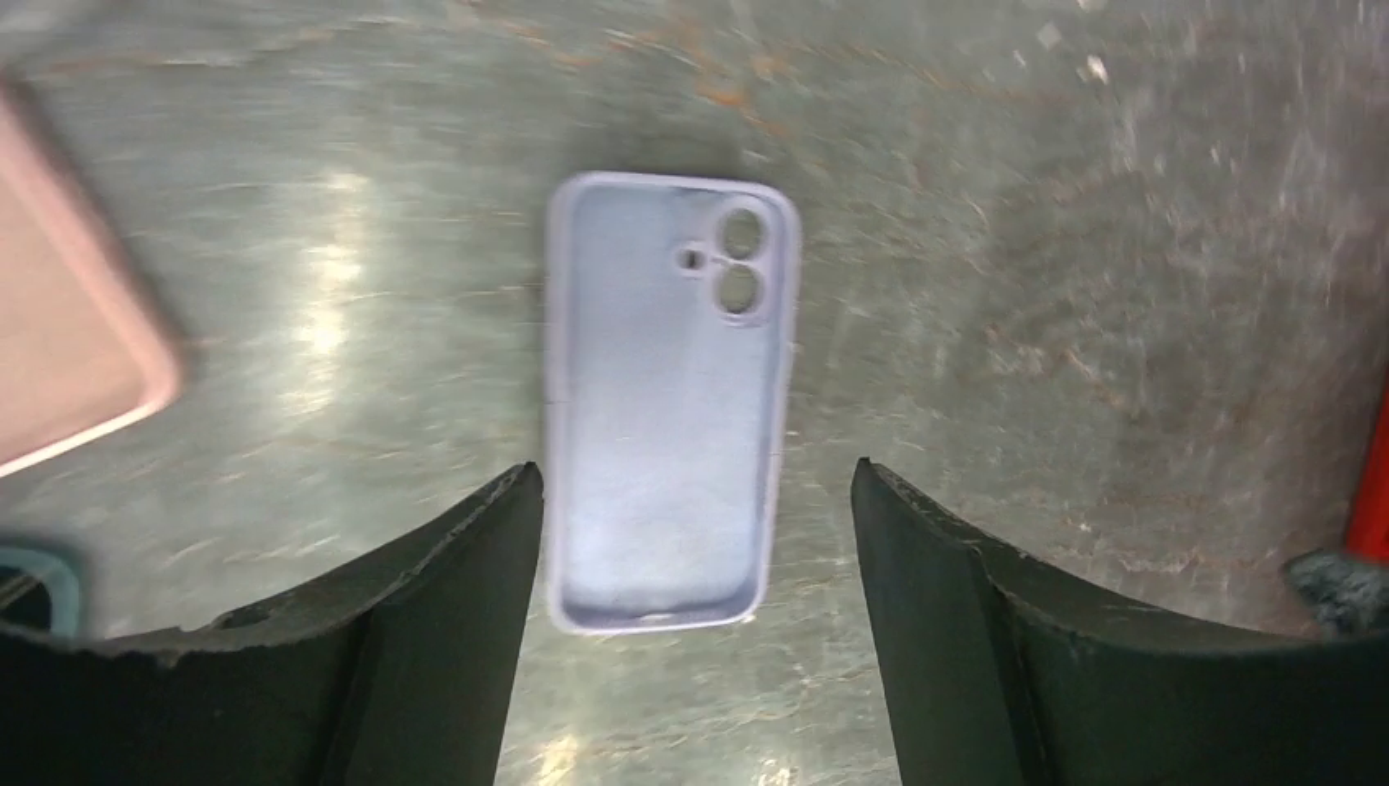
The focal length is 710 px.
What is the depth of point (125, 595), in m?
0.213
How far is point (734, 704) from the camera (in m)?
0.276
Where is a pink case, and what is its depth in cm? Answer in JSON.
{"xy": [72, 328], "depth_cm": 19.0}
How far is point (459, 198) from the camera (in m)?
0.208
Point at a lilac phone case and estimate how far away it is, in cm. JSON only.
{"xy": [670, 402], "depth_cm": 23.9}
